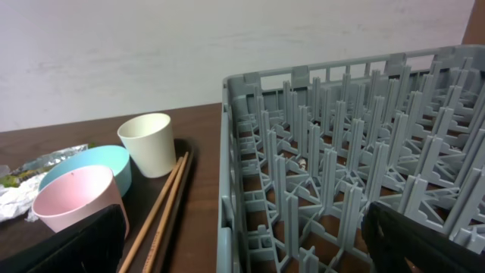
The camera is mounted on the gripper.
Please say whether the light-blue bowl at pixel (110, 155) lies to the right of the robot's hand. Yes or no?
no
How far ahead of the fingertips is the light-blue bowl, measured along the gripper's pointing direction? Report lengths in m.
The light-blue bowl is 0.265 metres ahead.
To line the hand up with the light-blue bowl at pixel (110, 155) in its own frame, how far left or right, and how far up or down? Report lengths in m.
It's 0.207 metres left and 0.119 metres down in the gripper's frame.
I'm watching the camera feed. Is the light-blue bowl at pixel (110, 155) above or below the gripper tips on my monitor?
In the picture, the light-blue bowl at pixel (110, 155) is above the gripper tips.
